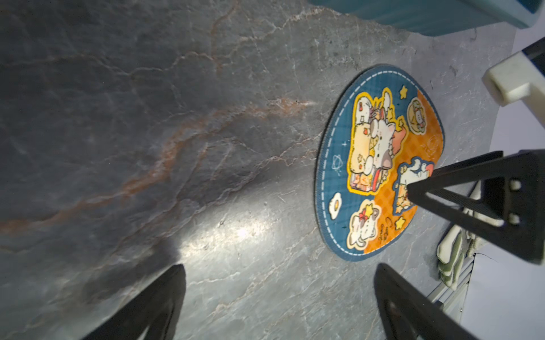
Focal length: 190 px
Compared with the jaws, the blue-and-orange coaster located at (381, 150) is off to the right.
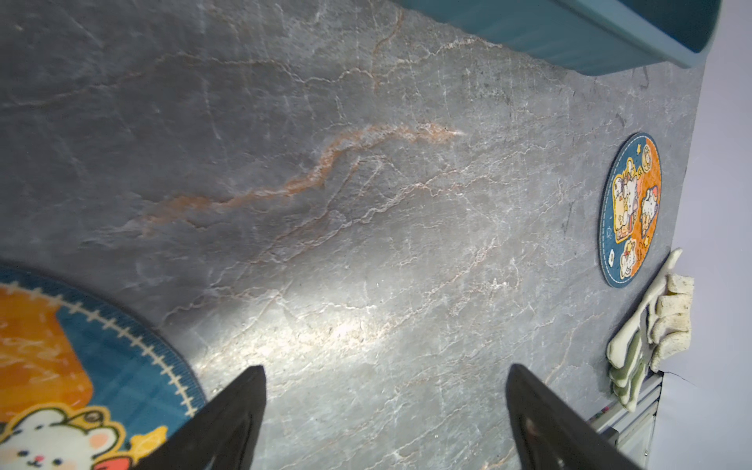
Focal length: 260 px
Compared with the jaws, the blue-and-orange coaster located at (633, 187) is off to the right.
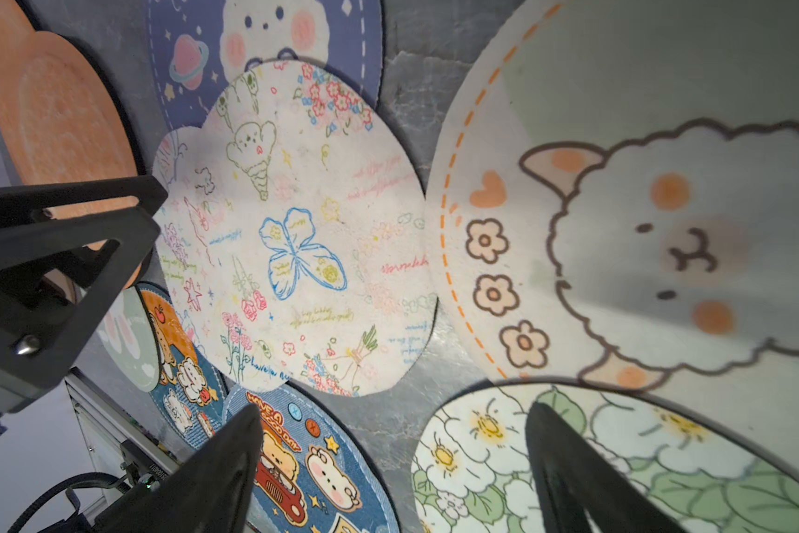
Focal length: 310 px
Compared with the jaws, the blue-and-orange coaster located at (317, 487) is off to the left.
